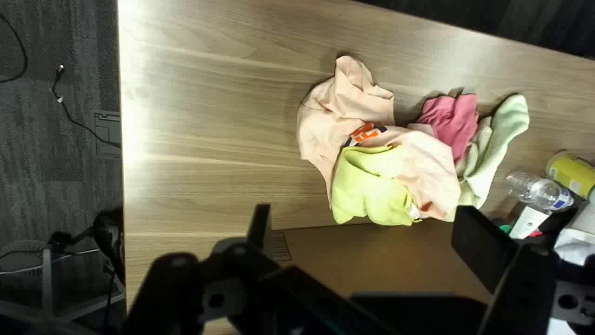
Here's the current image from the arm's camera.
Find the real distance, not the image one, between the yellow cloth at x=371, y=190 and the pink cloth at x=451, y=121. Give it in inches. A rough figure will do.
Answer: 8 in
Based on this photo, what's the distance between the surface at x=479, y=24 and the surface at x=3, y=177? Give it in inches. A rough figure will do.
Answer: 78 in
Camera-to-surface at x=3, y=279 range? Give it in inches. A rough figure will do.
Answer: 59 in
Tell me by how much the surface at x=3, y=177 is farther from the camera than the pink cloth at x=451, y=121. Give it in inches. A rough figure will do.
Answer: 26 in
